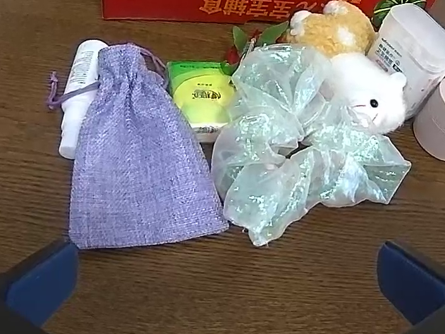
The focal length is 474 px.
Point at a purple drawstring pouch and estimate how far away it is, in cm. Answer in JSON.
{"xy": [138, 153], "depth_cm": 30.3}
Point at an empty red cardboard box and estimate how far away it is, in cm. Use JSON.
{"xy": [265, 1], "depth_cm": 41.6}
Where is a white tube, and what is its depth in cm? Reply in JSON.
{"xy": [74, 118], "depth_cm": 30.4}
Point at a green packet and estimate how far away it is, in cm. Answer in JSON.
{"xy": [202, 99], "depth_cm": 34.0}
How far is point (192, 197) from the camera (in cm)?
28.9
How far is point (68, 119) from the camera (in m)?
0.304
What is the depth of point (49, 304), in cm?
11.5
